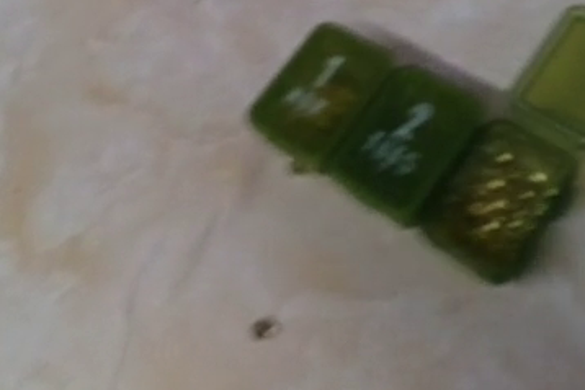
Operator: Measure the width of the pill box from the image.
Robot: 3.0 centimetres.
